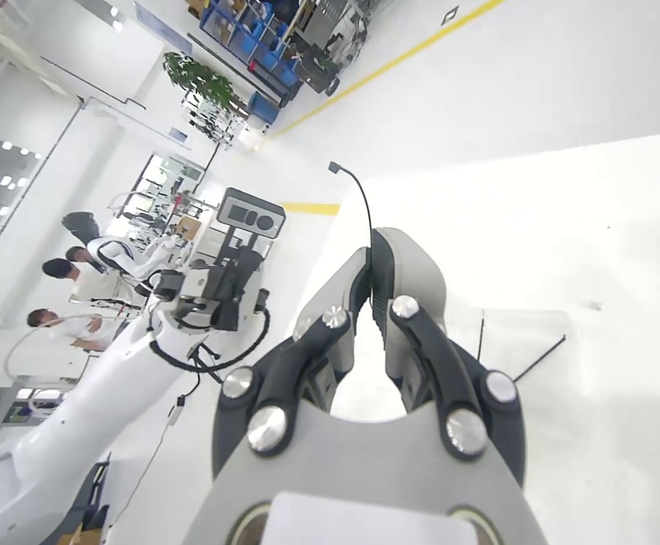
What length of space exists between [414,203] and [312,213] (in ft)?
7.037

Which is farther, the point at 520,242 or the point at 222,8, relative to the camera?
the point at 222,8

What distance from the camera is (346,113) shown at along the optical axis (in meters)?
2.645

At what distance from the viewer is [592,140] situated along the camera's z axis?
79.3 cm

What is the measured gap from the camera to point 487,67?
1.287 m

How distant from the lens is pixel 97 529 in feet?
11.490

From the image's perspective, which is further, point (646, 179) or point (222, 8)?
point (222, 8)

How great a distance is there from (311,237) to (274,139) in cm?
321.3

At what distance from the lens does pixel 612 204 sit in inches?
8.38

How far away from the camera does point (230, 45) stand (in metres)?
4.184

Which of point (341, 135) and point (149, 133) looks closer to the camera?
point (341, 135)

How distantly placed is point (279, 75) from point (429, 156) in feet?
14.207

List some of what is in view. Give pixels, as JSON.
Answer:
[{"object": "zip tie", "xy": [363, 194]}]

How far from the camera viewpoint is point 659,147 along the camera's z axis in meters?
0.193

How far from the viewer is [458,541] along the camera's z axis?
0.150 ft

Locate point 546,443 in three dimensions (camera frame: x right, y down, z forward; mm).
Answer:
(188, 147, 217)

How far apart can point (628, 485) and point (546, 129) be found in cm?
131.0

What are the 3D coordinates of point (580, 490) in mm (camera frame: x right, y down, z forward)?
(195, 168, 194)
